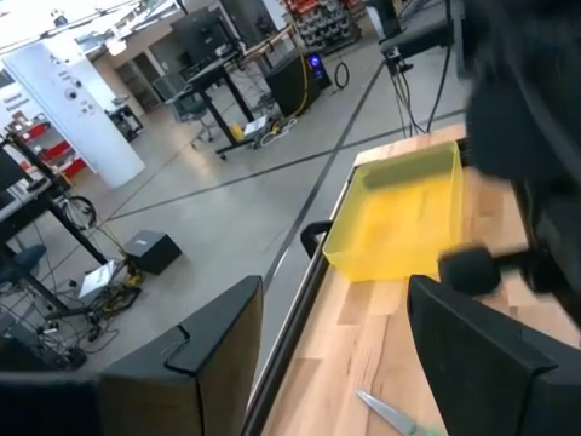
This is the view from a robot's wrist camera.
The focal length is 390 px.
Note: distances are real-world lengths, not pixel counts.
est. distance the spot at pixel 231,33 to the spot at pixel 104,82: 2.4 m
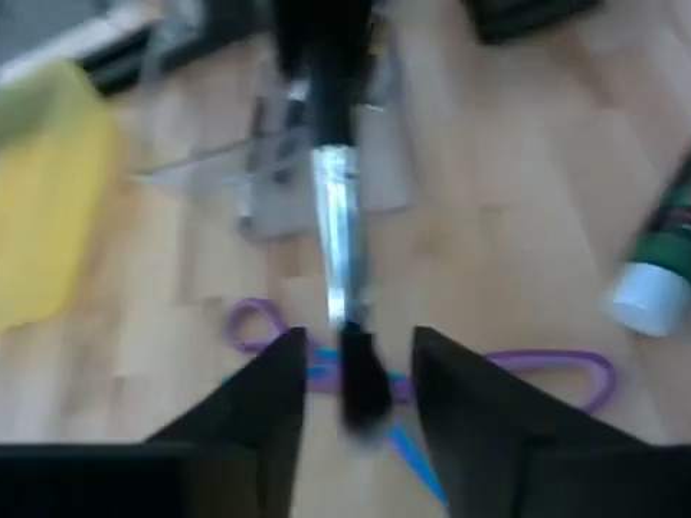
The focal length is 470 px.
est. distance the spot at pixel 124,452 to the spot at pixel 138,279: 0.3 m
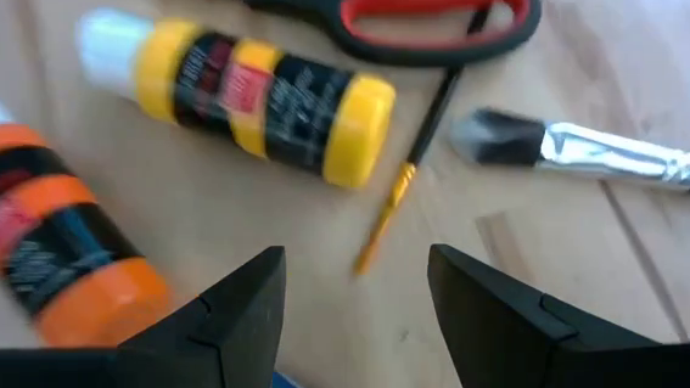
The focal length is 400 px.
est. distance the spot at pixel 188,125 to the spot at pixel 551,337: 0.1 m
